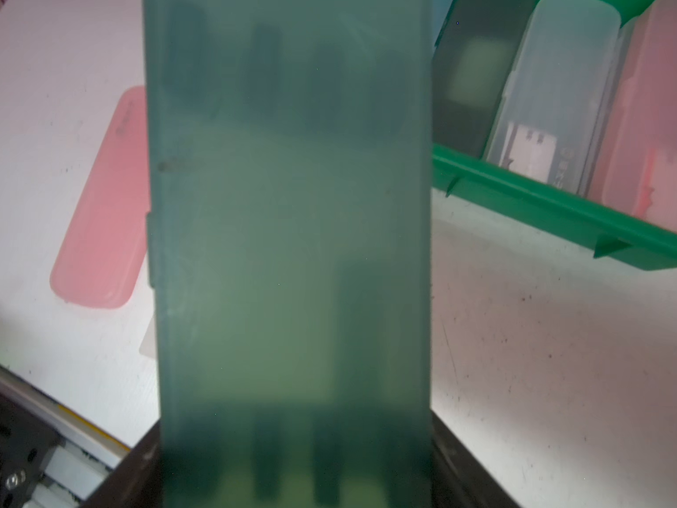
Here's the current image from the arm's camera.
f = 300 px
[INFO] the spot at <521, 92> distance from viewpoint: 29.5 cm.
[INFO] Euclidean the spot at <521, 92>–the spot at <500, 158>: 7.0 cm.
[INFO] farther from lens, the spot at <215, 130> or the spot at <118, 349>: The spot at <118, 349>.
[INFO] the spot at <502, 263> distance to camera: 27.9 cm.
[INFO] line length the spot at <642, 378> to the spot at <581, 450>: 7.5 cm.
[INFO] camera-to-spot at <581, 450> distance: 24.7 cm.
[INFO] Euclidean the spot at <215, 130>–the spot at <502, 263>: 27.3 cm.
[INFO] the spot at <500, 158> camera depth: 27.6 cm.
